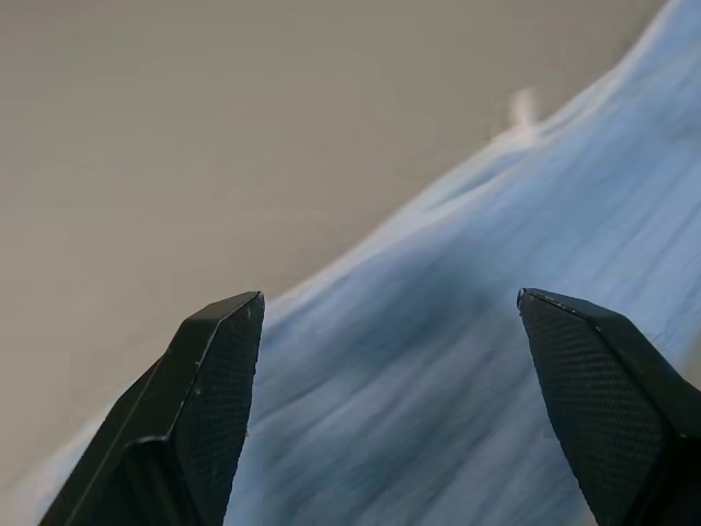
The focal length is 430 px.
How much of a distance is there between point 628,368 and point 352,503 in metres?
0.069

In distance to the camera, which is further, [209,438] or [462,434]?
[462,434]

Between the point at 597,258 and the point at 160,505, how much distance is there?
13.8 centimetres

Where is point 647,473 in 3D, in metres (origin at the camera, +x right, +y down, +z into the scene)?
(0.042, 0.030, 0.060)

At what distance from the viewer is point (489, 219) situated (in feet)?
0.474

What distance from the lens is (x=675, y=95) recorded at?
169 millimetres

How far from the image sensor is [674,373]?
65mm

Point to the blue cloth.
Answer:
(493,363)

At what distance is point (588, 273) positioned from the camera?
137 millimetres

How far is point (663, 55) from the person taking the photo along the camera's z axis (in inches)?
7.15

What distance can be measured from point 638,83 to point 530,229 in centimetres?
9.0

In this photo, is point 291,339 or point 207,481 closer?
point 207,481

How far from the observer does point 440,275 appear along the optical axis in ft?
0.423

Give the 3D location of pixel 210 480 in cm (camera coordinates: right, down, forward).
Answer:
(-2.2, 3.4, 6.7)

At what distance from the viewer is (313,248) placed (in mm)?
150

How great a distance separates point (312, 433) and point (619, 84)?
179 mm

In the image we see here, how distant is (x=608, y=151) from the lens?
6.13 inches

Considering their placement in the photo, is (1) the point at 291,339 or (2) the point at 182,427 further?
(1) the point at 291,339
